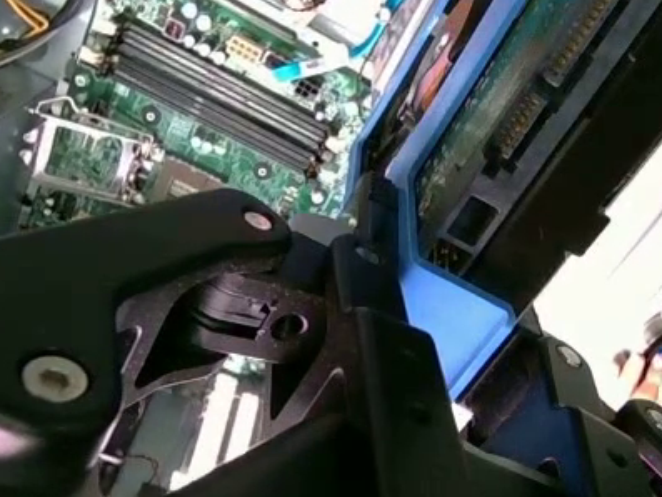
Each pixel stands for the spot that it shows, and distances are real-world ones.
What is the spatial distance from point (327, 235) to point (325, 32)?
0.30m

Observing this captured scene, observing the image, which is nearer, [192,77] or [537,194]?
[537,194]

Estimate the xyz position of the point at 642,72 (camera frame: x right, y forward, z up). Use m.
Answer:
(0.054, 0.112, 0.031)

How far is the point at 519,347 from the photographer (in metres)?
0.13

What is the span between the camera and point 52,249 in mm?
85

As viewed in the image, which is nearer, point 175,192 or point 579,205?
point 579,205

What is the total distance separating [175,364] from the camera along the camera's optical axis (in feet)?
0.34

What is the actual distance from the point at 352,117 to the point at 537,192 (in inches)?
11.50

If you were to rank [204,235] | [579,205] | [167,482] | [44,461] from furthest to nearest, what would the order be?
[167,482] → [579,205] → [204,235] → [44,461]

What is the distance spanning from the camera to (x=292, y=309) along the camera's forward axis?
11.0 centimetres

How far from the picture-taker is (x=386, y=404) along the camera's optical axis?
0.08 m

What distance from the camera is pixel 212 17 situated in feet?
1.27

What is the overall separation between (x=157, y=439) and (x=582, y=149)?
1.192ft

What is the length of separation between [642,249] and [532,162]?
38.4 cm

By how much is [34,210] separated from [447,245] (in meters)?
0.39

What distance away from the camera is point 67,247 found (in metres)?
0.09

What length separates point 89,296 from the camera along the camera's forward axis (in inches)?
3.16

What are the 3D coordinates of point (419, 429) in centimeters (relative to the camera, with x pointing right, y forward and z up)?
(1.1, 7.9, -2.2)

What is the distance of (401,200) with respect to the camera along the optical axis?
6.00 inches

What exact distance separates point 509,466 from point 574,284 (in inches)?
16.43

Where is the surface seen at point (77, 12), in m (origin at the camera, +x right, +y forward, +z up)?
(-0.139, 0.386, 0.130)

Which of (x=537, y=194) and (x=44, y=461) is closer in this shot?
(x=44, y=461)

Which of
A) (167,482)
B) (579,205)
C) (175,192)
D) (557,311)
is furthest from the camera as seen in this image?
(557,311)
